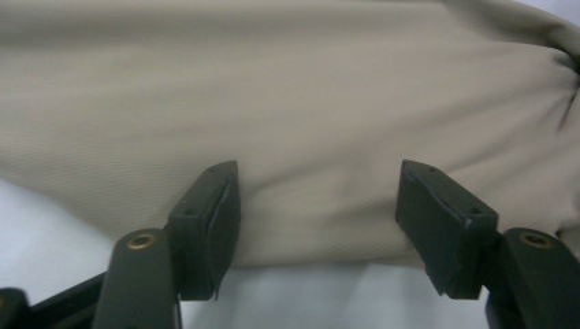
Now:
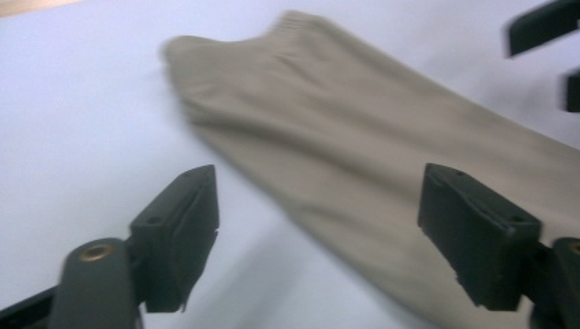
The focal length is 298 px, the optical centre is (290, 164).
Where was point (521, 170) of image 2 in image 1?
[311, 32]
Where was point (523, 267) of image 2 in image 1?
on the gripper
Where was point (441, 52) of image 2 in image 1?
out of view
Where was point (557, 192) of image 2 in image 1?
[346, 50]
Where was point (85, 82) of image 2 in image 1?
out of view
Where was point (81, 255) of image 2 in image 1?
on the gripper
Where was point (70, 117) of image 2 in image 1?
out of view
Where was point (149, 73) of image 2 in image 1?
out of view
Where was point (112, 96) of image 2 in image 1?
out of view
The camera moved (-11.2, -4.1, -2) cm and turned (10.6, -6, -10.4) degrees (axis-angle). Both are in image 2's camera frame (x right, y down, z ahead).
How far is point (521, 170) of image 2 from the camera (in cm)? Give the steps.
Same point in image 1: (311, 32)
Lens distortion: small
With the camera's turn undone = (311, 32) rotated by (-10.6, 6, 10.4) degrees = (358, 100)
Disparity in x = 358 − 521 = -163 px
Pixels from centre = 358 − 290 = 68 px
Depth = (focal length × move right − pixels from centre × move ahead) ÷ disparity = (298 × (-11.2) − 68 × (-2)) ÷ (-163) = (-3337.6 − (-136)) ÷ (-163) = -3201.6 ÷ (-163) = 19.6 cm
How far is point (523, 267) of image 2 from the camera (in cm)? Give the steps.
Same point in image 1: it moves with the camera, so can't triangulate
Depth by eye ≈ 6.3 cm
